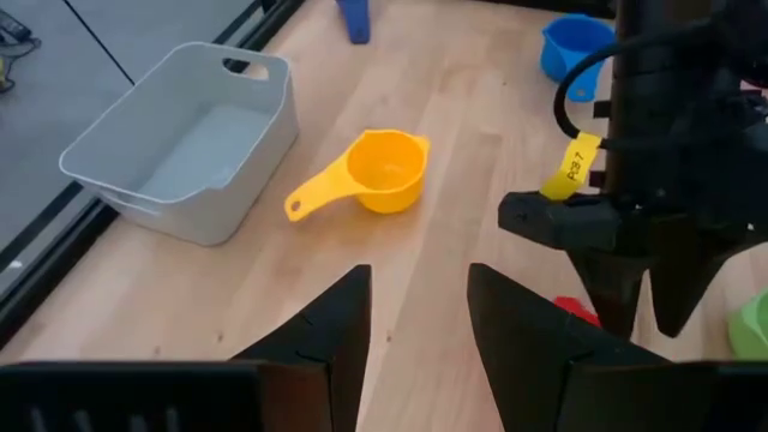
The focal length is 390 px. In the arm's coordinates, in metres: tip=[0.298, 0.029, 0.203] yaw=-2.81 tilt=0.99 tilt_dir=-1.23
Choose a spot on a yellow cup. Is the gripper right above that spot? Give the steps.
Yellow cup: at (382, 175)
Going straight down, the gripper lands at: (405, 422)
Offset right in the picture: about -0.019 m
Offset up in the picture: about 0.227 m
Picture right, in the arm's axes = (cos(yaw), sin(yaw)) = (cos(-2.81), sin(-2.81)) = (-0.946, -0.326)
Picture up, in the arm's axes = (-sin(yaw), cos(yaw)) = (0.326, -0.946)
Move = offset right * picture right + offset up * picture up = -0.019 * (-0.946, -0.326) + 0.227 * (0.326, -0.946) = (0.092, -0.209) m
New position = tip + move = (0.298, 0.029) + (0.092, -0.209) = (0.390, -0.180) m
Length of the move = sqrt(0.092^2 + (-0.209)^2) = 0.228 m
Lined up (within 0.02 m)? 0.228 >= 0.02, so no
